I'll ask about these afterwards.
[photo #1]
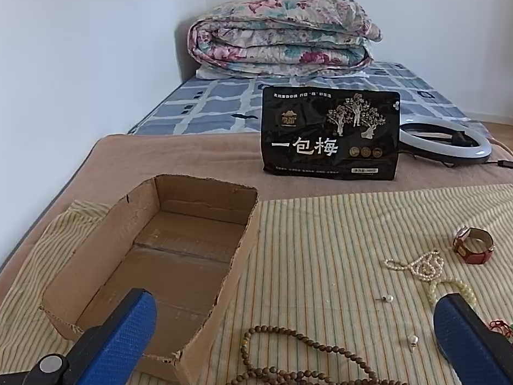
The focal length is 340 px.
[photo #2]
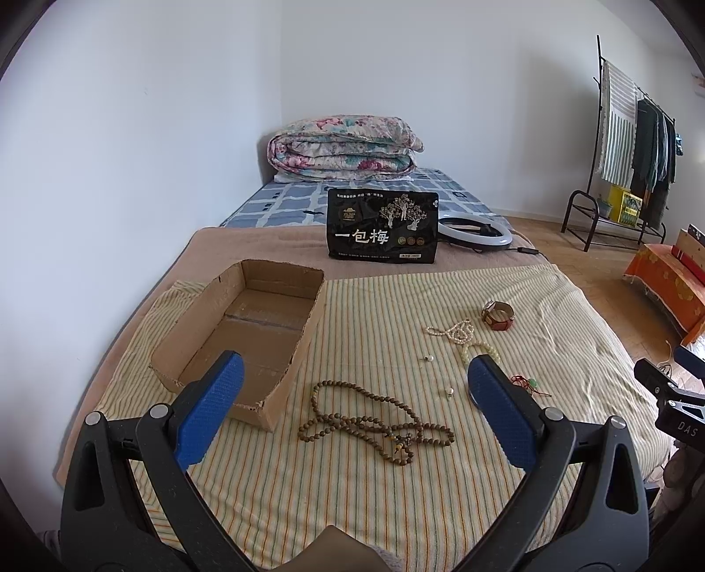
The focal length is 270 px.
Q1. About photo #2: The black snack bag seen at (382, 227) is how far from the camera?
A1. It's 0.563 m away.

